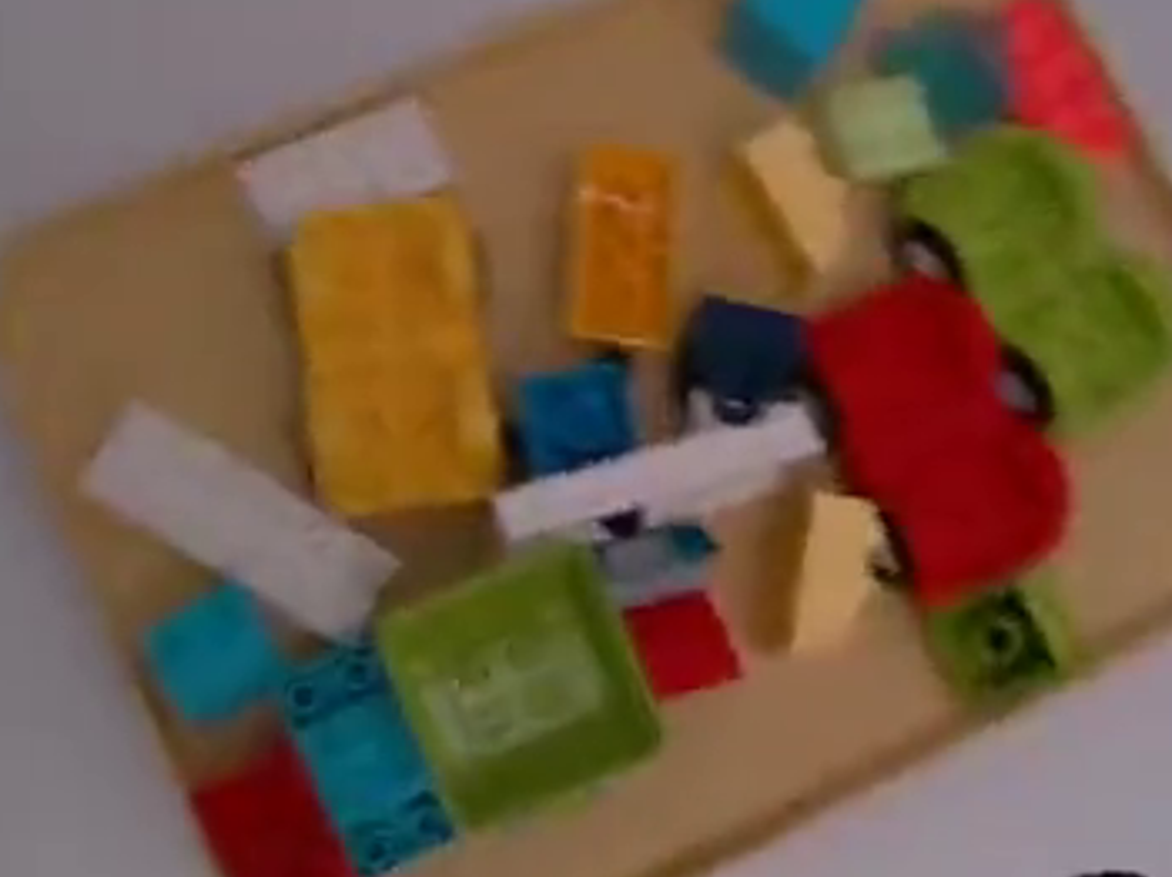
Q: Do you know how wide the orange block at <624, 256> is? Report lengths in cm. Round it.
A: 4 cm.
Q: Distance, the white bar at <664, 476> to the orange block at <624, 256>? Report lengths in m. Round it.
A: 0.08 m.
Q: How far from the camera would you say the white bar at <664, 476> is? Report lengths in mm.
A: 375 mm.
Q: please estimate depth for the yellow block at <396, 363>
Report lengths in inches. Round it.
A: 15 in.
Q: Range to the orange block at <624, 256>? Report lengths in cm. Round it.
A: 41 cm.
